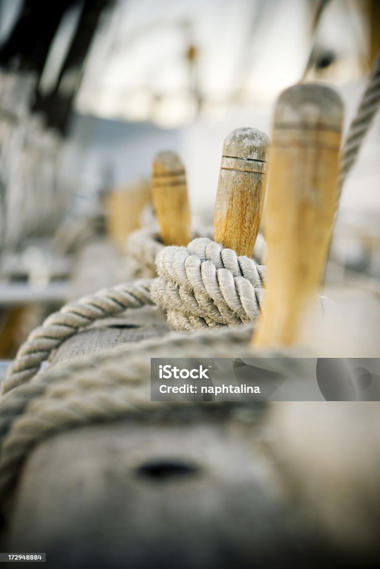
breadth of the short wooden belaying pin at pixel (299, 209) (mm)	42
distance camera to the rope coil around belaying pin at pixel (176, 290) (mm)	613
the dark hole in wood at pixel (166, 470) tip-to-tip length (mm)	37
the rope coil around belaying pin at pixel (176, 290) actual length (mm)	219
